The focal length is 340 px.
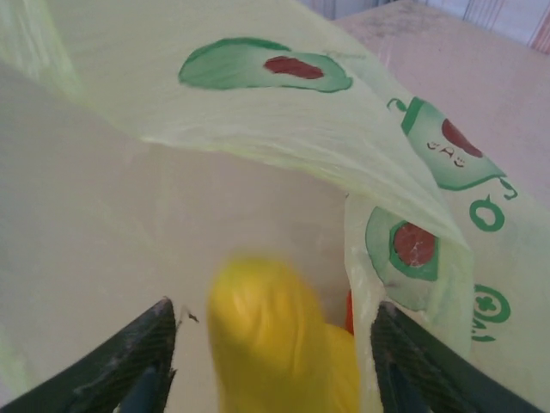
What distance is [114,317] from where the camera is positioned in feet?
0.85

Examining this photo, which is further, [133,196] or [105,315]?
[133,196]

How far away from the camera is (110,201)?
33.7 cm

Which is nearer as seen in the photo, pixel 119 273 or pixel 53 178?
pixel 119 273

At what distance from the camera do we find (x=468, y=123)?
14.74 inches

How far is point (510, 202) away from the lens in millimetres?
152

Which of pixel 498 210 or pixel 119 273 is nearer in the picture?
pixel 498 210

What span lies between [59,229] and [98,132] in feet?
0.49

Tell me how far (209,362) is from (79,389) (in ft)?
0.62

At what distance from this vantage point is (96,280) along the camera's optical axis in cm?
28.0

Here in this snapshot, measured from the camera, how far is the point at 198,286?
26.9 centimetres

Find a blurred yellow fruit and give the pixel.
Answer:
[275, 335]

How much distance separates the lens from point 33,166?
382 mm

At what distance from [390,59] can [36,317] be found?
505mm

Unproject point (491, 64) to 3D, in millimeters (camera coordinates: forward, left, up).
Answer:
(449, -293, 186)

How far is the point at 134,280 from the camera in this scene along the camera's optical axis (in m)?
0.28

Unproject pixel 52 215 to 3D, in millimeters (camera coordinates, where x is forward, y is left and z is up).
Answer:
(331, 217, -11)

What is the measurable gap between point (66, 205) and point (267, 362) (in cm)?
31.6
